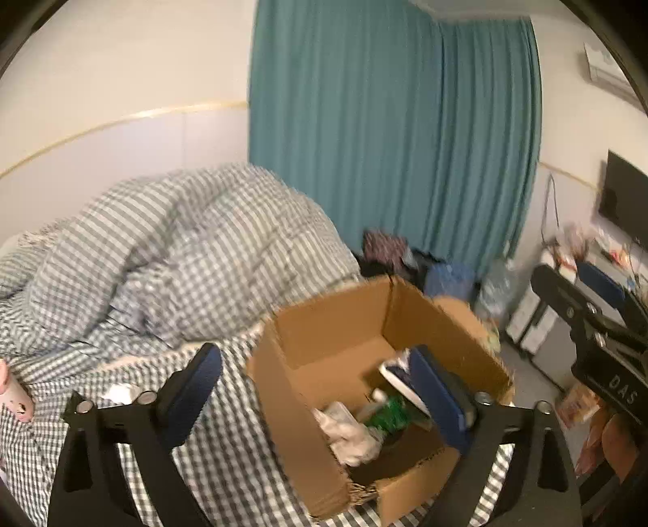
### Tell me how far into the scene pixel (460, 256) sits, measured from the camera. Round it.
77 in

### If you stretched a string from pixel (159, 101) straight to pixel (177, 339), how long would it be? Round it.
44 in

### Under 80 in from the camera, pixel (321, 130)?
Yes

